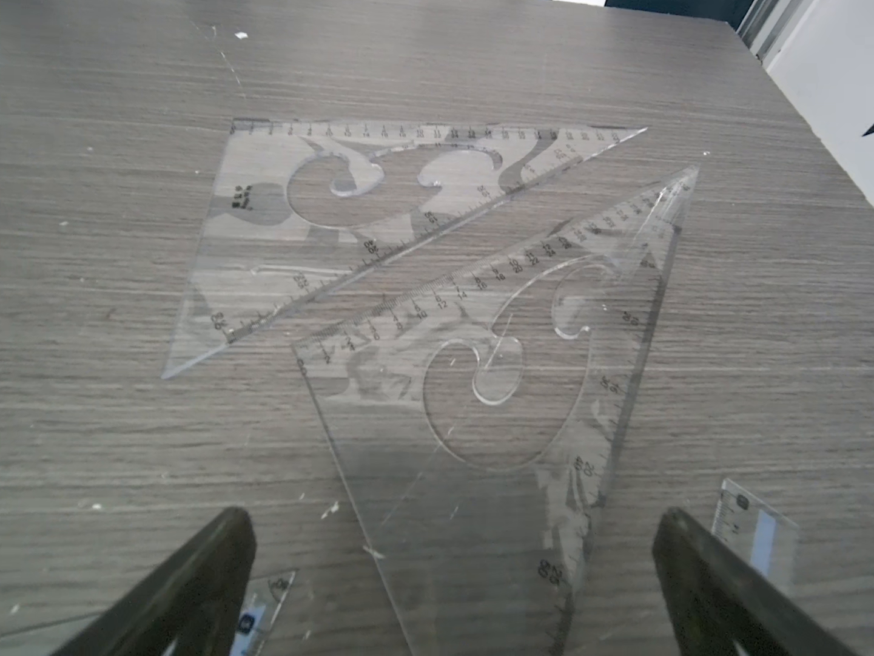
What would it take, sideways and vertically, for the arm to point at the straight ruler at column 755, row 532? Roughly 9.6 centimetres right and 4.0 centimetres down.
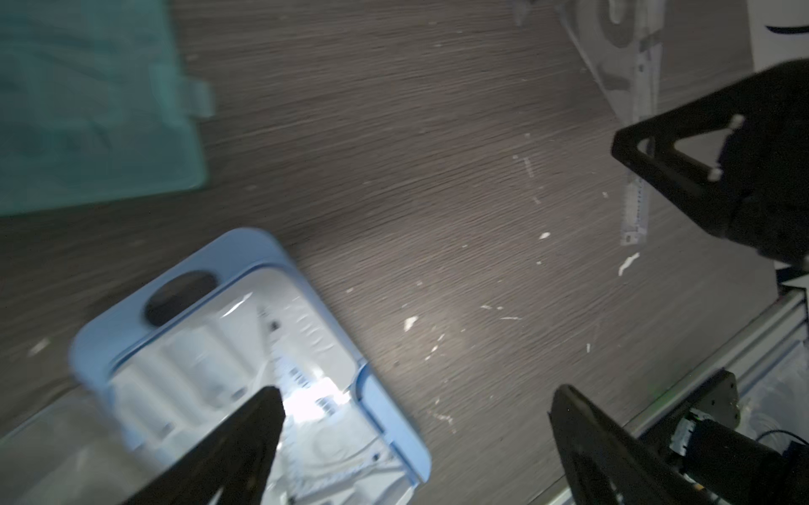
What would it take, sideways and vertically, for the arm to point at the case at column 258, row 245? Roughly 8.2 centimetres left and 1.8 centimetres up.
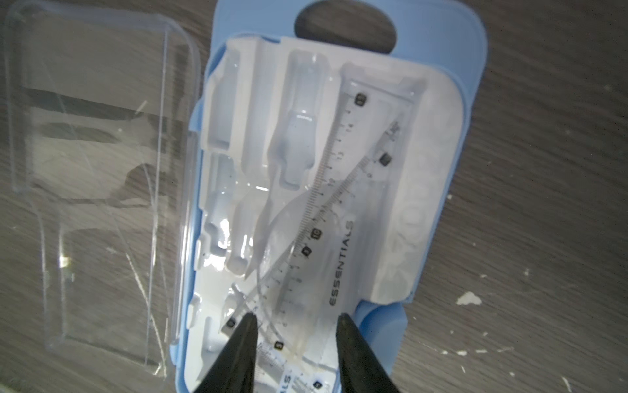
What would it take, sideways and vertically, for the arm to point at the ruler at column 339, row 238? Roughly 1.4 centimetres right and 3.5 centimetres up.
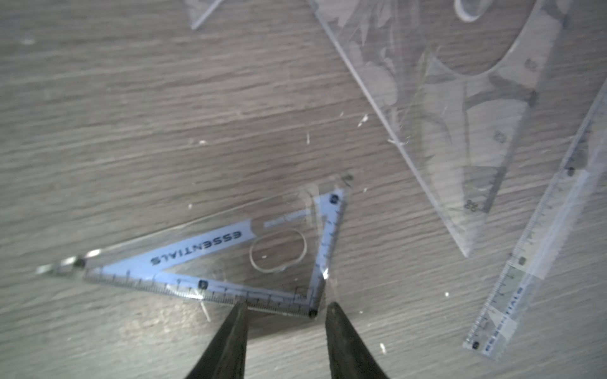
What would it take, sideways and vertically, for the arm to point at the straight ruler at column 535, row 246? Roughly 12.6 centimetres right and 1.4 centimetres up.
